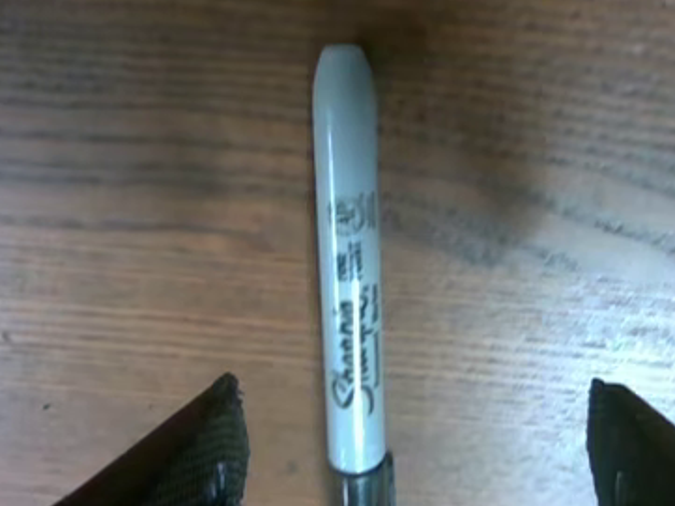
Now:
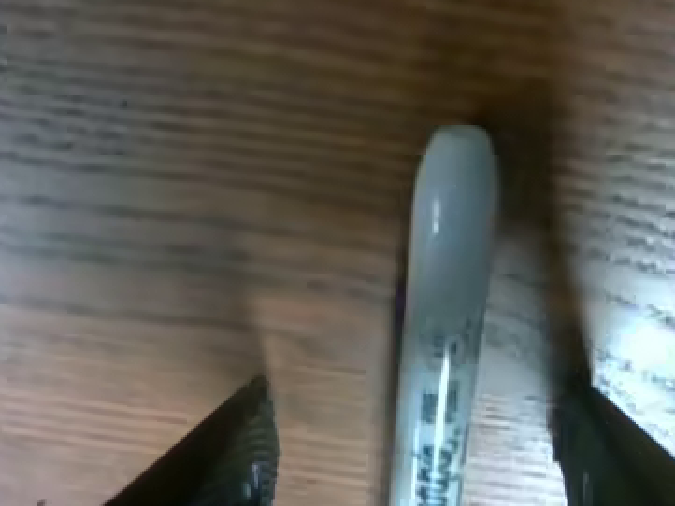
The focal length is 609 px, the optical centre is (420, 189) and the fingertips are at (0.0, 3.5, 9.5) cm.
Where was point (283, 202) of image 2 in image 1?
[223, 121]
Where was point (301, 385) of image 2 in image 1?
[252, 276]
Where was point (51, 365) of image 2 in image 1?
[50, 276]
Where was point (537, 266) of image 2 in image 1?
[418, 157]
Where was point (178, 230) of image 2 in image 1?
[145, 150]
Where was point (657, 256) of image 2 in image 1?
[509, 143]
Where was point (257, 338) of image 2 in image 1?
[212, 238]
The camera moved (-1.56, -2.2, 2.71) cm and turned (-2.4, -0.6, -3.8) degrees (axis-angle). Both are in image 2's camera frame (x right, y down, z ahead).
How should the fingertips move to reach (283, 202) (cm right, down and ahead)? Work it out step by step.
In image 1: (223, 121)
Lens distortion: small
With the camera's turn undone = (223, 121) rotated by (2.4, 0.6, 3.8) degrees = (235, 83)
Parallax in y = 83 - 202 = -119 px
Pixels from centre = 83 - 189 = -106 px
Depth = (focal length · move down - pixels from centre · move ahead) / parallax = (609 · (-2.2) - (-106) · 2.71) / (-119) = (-1339.8 - (-287.26)) / (-119) = -1052.54 / (-119) = 8.8 cm
Right of the camera = (x - centre x) · depth / focal length = (283 - 420) · 8.8 / 609 = -2.0 cm
Down from the camera = (y - centre y) · depth / focal length = (202 - 189) · 8.8 / 609 = 0.2 cm
From the fingertips = (right, down, depth) - fingertips = (-2.0, 0.2, 8.8) - (0.0, 3.5, 9.5) = (-2.0, -3.3, -0.7) cm
Would closing now pinch that exact spot? no
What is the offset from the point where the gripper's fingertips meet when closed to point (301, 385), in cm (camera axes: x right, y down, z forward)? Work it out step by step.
In image 1: (252, 276)
Lens distortion: small
With the camera's turn undone = (252, 276) rotated by (2.4, 0.6, 3.8) degrees = (255, 239)
Parallax in y = 239 - 385 = -146 px
Pixels from centre = 239 - 189 = 50 px
Depth = (focal length · move down - pixels from centre · move ahead) / parallax = (609 · (-2.2) - 50 · 2.71) / (-146) = (-1339.8 - 135.5) / (-146) = -1475.3 / (-146) = 10.1 cm
Right of the camera = (x - centre x) · depth / focal length = (301 - 420) · 10.1 / 609 = -2.0 cm
Down from the camera = (y - centre y) · depth / focal length = (385 - 189) · 10.1 / 609 = 3.3 cm
From the fingertips = (right, down, depth) - fingertips = (-2.0, 3.3, 10.1) - (0.0, 3.5, 9.5) = (-2.0, -0.2, 0.6) cm
Would closing now pinch that exact spot? maybe
